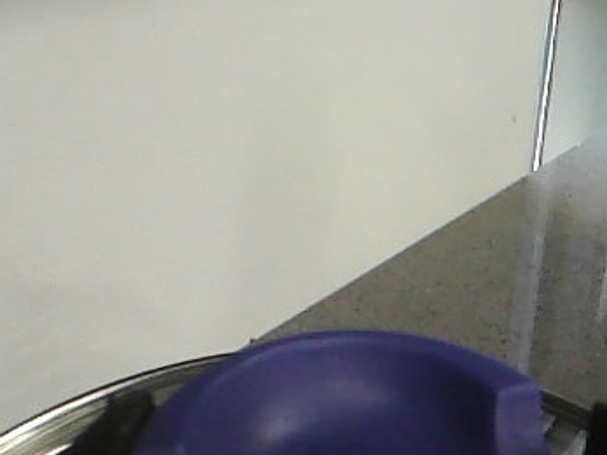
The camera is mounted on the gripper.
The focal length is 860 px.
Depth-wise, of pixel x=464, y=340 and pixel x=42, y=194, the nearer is pixel x=42, y=194.
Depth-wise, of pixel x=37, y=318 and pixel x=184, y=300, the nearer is pixel x=37, y=318.
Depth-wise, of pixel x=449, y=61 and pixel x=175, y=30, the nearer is pixel x=175, y=30.
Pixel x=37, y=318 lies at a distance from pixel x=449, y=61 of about 339 millimetres.
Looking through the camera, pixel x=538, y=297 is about 582 millimetres away.
